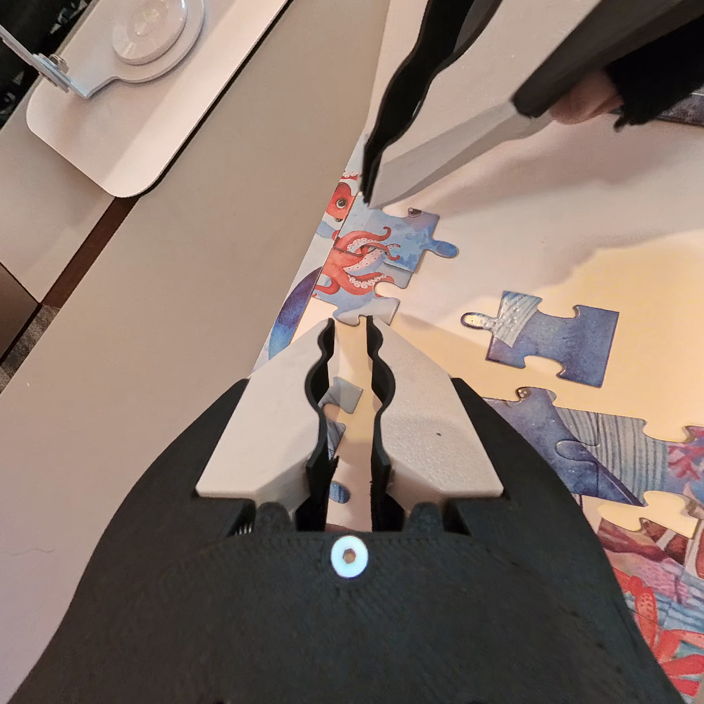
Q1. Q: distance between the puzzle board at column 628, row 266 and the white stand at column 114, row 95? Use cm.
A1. Straight-line distance, the puzzle board at column 628, row 266 to the white stand at column 114, row 95: 34.8 centimeters.

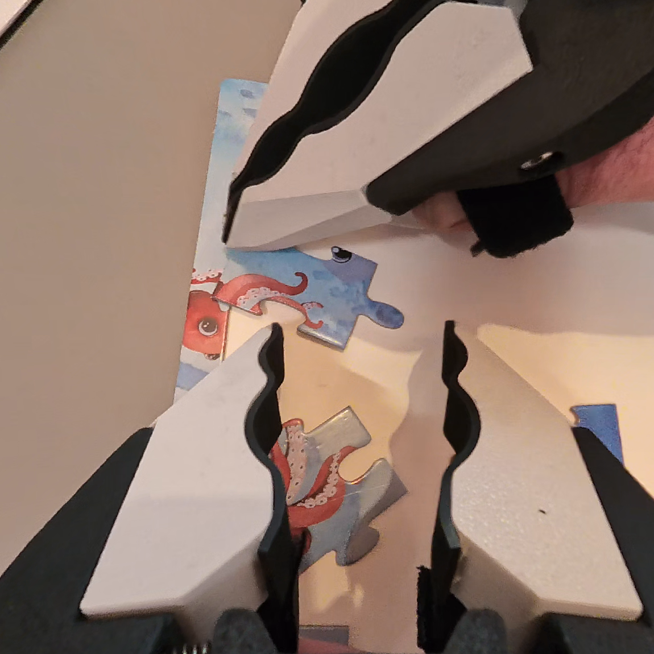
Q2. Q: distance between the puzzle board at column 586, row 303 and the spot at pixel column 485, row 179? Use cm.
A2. Straight-line distance, the puzzle board at column 586, row 303 to the spot at pixel column 485, row 179: 10.2 centimeters.

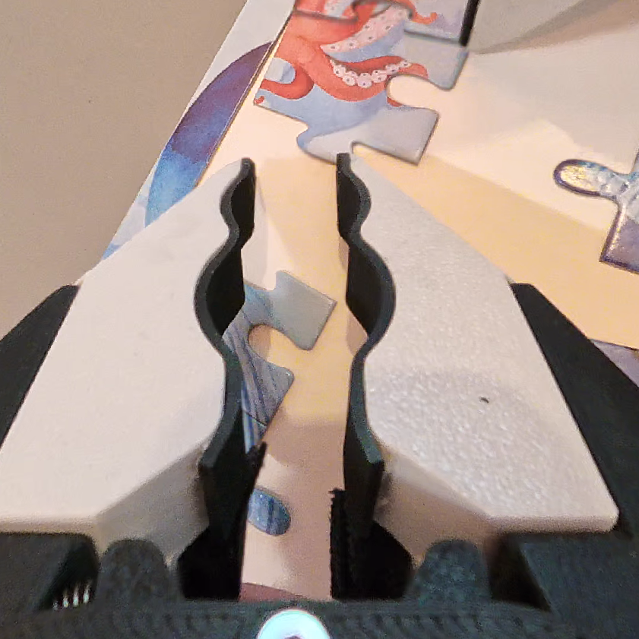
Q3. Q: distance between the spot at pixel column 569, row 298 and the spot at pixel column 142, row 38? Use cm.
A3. Straight-line distance, the spot at pixel column 569, row 298 to the spot at pixel column 142, row 38: 13.2 centimeters.

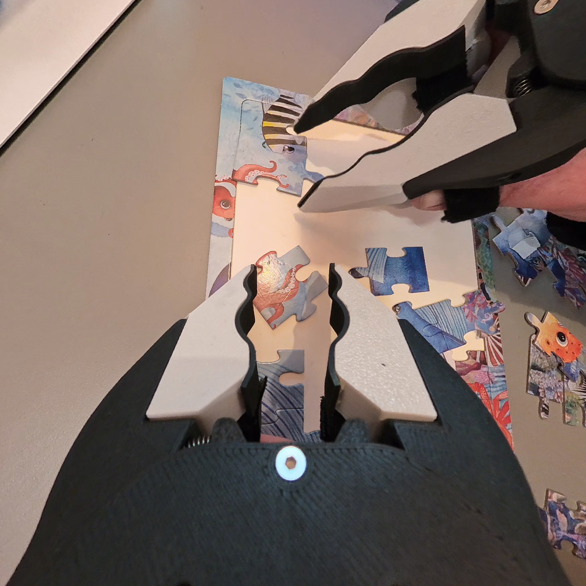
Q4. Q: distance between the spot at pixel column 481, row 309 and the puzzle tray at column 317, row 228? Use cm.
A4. Straight-line distance, the spot at pixel column 481, row 309 to the puzzle tray at column 317, row 228: 14.1 centimeters.

